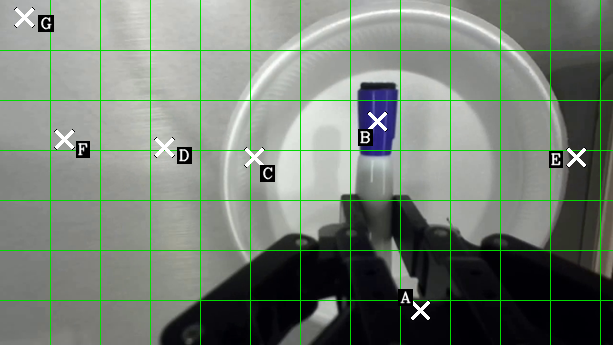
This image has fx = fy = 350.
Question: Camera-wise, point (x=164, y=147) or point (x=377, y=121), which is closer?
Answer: Point (x=377, y=121).

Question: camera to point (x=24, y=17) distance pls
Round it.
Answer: 23cm.

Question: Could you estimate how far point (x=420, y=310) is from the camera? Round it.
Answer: 9cm.

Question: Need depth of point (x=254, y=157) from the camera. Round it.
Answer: 23cm.

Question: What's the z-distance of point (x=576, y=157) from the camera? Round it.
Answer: 25cm.

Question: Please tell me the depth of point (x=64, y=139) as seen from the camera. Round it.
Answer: 25cm.

